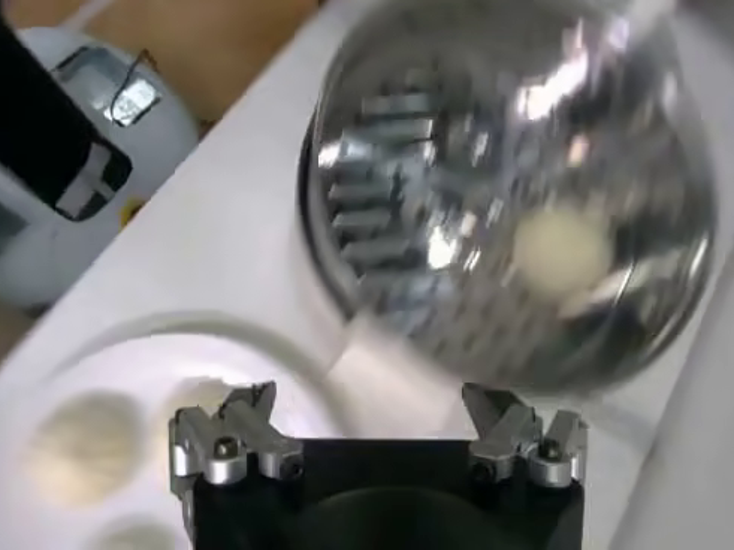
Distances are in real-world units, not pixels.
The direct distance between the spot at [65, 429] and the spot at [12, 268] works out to 0.669 metres.
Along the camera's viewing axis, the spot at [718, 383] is 0.550 metres out.
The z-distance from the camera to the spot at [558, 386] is 0.344 metres.
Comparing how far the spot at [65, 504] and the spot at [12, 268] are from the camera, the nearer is the spot at [65, 504].
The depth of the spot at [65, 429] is 0.389 metres.
